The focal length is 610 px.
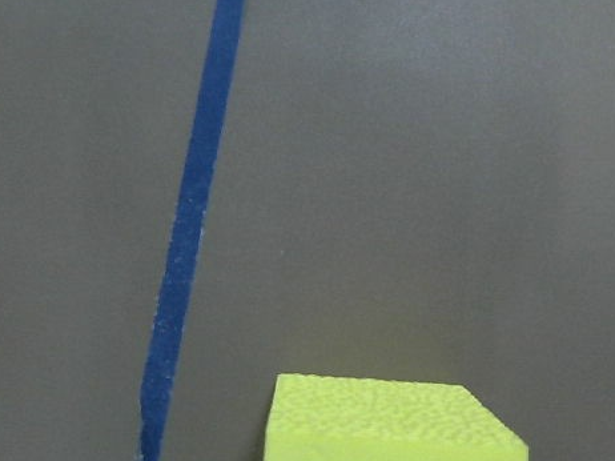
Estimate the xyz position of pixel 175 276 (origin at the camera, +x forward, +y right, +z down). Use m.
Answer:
(0.204, -0.043, 0.015)

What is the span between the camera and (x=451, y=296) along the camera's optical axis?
20.5cm

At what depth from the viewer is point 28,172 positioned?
0.204 meters

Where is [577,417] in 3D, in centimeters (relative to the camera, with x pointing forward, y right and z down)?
(20.5, 8.9, 6.2)

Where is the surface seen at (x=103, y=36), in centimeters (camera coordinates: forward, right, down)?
(20.5, -6.9, -6.5)

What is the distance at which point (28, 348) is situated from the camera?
0.203m

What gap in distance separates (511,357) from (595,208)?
0.190ft

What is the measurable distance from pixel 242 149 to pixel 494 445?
11.8cm

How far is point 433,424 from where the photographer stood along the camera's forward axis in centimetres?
15.6

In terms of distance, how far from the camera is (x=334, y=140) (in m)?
0.205

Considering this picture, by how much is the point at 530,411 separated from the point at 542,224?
62mm

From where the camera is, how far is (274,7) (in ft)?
0.675

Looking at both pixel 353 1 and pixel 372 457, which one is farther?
pixel 353 1

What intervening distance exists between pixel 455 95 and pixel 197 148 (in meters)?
0.089

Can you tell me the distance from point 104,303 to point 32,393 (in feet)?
0.119

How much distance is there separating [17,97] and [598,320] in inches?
8.18

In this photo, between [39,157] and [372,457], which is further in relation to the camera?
[39,157]

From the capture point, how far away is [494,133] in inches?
8.11

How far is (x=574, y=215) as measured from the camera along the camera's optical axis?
0.676 feet

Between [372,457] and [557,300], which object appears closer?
[372,457]

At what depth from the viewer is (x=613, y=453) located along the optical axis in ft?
0.673
